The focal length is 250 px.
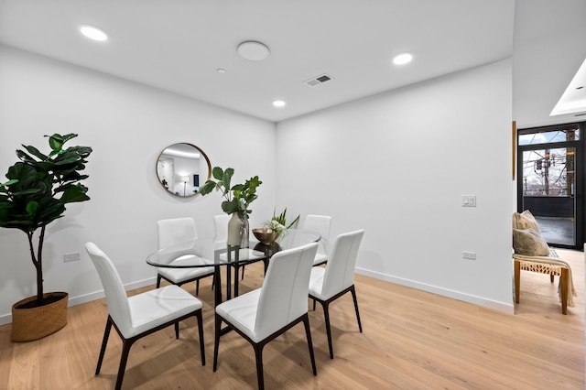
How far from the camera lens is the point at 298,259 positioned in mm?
1455

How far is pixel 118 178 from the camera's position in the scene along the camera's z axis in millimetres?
2904

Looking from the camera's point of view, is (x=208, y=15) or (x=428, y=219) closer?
(x=208, y=15)

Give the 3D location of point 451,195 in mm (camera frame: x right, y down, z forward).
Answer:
(1808, 5, 2852)

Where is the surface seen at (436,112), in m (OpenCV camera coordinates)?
(1.68, -0.97, 2.93)

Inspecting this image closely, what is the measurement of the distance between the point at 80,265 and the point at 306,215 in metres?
2.99

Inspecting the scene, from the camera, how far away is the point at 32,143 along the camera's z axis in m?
2.42

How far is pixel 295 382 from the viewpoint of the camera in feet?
5.34

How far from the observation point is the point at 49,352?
6.31ft

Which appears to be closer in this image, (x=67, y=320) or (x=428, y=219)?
(x=67, y=320)

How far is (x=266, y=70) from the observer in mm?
2730

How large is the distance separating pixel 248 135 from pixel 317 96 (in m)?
1.42

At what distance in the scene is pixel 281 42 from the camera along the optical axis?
7.28 feet

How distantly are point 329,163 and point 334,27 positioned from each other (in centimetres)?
212

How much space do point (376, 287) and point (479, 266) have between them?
3.68 ft

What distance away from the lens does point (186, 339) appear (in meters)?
2.10

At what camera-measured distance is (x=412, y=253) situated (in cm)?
314

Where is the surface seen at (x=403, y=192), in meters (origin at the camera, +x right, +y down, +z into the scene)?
(1.41, -0.03, 3.20)

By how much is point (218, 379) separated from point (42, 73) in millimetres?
3203

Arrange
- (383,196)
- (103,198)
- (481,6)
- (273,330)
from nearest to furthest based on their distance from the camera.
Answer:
1. (273,330)
2. (481,6)
3. (103,198)
4. (383,196)

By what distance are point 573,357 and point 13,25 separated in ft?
16.5

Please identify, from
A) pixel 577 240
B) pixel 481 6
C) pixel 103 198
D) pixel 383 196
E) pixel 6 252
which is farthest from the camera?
pixel 577 240

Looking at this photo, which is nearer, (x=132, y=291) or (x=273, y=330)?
(x=273, y=330)
